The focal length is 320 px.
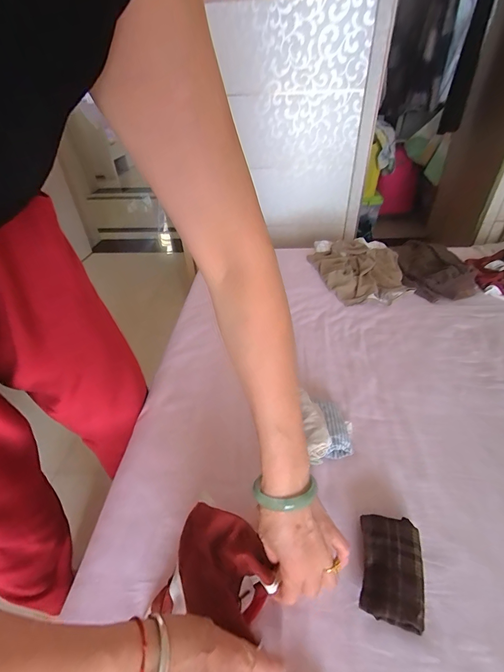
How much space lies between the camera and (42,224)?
1.334 feet

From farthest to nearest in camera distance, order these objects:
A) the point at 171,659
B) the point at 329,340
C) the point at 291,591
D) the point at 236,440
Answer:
the point at 329,340, the point at 236,440, the point at 291,591, the point at 171,659

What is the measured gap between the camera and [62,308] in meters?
0.458

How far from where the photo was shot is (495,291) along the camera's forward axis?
0.833 meters

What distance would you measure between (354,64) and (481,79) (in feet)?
3.048

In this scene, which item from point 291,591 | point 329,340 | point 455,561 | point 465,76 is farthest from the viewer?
point 465,76

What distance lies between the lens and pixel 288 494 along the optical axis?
0.307 meters

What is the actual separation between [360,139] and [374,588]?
4.473ft

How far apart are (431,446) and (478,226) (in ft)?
4.594

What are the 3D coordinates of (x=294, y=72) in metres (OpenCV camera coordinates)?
(0.152, -0.934, 1.120)

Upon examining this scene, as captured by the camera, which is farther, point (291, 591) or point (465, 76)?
point (465, 76)

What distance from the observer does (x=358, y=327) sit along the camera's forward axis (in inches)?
29.44

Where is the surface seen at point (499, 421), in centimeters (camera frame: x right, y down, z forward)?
(42.9, 14.8, 54.8)

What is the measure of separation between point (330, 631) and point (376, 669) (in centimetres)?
5.0

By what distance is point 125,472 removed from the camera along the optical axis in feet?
1.615

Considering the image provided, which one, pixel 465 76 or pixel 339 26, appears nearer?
pixel 339 26

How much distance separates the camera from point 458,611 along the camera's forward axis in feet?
1.172

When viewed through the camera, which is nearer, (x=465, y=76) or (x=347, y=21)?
(x=347, y=21)

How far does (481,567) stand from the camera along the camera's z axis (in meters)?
0.384

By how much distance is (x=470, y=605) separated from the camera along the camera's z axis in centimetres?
36.1

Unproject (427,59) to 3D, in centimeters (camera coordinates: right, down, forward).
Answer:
(72.1, -113.8, 130.3)

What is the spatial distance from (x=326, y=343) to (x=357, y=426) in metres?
0.226

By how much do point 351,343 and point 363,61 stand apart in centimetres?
97.3
